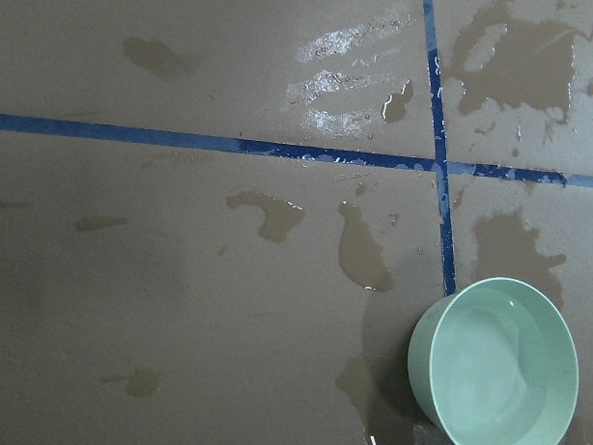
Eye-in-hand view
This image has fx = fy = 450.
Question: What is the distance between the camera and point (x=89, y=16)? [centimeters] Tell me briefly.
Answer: From where the picture was taken, point (x=89, y=16) is about 28.8 cm away.

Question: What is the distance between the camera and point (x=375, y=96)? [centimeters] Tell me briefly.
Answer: From where the picture was taken, point (x=375, y=96) is about 34.5 cm away.

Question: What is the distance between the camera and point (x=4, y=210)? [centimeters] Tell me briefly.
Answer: From where the picture was taken, point (x=4, y=210) is about 25.5 cm away.

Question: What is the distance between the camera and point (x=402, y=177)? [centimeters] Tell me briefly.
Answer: From where the picture was taken, point (x=402, y=177) is about 34.0 cm away.

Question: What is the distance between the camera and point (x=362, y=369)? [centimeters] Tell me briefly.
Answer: From where the picture was taken, point (x=362, y=369) is about 30.4 cm away.

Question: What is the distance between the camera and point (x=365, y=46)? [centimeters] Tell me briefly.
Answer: From where the picture was taken, point (x=365, y=46) is about 35.0 cm away.

